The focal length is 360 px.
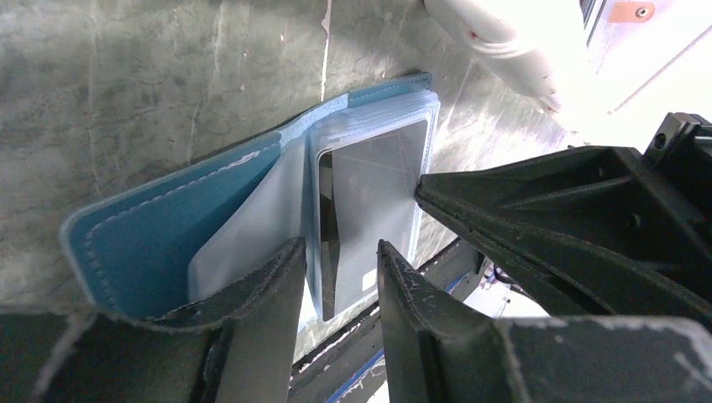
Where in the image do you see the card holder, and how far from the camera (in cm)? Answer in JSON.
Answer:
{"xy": [151, 243], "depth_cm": 10.1}

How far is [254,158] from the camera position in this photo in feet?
0.380

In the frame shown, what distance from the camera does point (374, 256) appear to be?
0.553ft

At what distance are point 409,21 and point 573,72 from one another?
0.070m

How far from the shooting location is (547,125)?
427 mm

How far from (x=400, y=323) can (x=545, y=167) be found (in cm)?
11.3

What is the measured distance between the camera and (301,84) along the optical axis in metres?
0.123

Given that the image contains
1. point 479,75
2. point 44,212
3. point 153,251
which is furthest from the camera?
point 479,75

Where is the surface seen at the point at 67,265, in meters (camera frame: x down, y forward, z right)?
(0.016, 0.090, -0.072)

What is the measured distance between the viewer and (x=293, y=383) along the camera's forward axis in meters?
0.206

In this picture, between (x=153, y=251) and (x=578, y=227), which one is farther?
(x=578, y=227)

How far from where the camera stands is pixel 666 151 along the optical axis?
132 millimetres

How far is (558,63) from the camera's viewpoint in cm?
12.7

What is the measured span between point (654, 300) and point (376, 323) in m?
0.190

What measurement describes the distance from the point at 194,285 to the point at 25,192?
0.168ft

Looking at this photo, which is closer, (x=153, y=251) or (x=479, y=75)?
(x=153, y=251)

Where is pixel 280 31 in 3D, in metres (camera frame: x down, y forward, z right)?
(-0.052, 0.108, -0.022)

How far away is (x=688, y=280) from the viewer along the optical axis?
0.106 m
